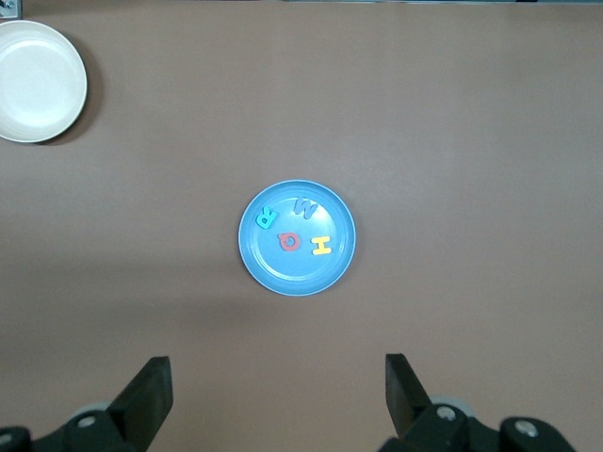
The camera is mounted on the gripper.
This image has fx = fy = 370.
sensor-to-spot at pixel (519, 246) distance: 64.7 centimeters
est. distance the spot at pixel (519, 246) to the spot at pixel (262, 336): 48.6 centimeters
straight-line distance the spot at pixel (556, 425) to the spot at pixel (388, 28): 77.6 centimeters
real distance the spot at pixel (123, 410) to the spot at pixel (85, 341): 64.1 centimeters
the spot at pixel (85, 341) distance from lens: 64.2 centimeters
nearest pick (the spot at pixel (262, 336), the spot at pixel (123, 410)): the spot at pixel (123, 410)
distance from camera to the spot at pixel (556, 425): 66.2 centimeters
